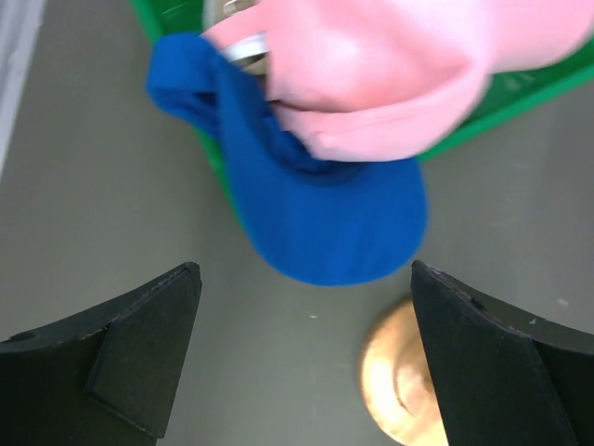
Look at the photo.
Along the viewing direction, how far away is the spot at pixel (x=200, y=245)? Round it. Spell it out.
Thirty-five centimetres
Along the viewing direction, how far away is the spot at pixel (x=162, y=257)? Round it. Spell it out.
Thirty-five centimetres
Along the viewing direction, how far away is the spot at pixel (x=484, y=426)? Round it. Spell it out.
Nine centimetres
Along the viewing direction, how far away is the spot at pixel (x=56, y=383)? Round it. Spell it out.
Six centimetres
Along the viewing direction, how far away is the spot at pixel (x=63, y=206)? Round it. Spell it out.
Thirty-four centimetres
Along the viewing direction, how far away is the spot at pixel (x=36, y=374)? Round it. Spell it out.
Six centimetres
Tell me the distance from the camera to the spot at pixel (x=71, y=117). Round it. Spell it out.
Thirty-four centimetres
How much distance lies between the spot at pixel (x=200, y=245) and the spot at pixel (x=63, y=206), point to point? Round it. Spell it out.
Thirteen centimetres
